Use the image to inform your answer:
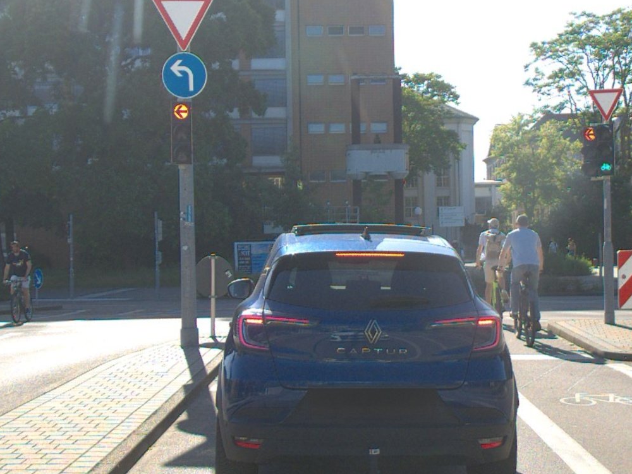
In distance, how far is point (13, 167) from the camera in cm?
4887

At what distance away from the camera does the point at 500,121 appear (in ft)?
255

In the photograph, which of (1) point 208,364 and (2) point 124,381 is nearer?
(2) point 124,381

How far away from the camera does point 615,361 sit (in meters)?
12.9

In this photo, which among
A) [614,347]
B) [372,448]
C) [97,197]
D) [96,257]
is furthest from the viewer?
[96,257]

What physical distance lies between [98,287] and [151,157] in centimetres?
788

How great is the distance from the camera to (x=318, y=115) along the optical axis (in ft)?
261

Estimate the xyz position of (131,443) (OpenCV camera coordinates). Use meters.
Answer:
(-1.29, 1.38, 7.21)

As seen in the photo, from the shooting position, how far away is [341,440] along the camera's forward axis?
5558 millimetres

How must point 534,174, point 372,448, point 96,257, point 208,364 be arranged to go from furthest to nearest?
point 534,174 > point 96,257 > point 208,364 > point 372,448

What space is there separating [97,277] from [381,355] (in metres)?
49.5

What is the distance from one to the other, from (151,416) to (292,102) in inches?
2847

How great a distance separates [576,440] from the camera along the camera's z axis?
25.5 ft

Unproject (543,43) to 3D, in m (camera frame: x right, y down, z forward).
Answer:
(15.19, -12.33, 67.48)

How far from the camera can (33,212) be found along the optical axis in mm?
51050

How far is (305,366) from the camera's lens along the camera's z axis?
5.59 m

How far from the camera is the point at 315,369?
5606mm

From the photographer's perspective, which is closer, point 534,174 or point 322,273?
point 322,273

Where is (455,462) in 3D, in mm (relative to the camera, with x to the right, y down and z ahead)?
(759, 1170, 5538)

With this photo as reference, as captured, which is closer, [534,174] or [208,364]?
[208,364]

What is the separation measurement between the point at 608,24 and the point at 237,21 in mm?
28142

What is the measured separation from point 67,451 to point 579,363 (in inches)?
298

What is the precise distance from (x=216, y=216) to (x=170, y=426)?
151 feet
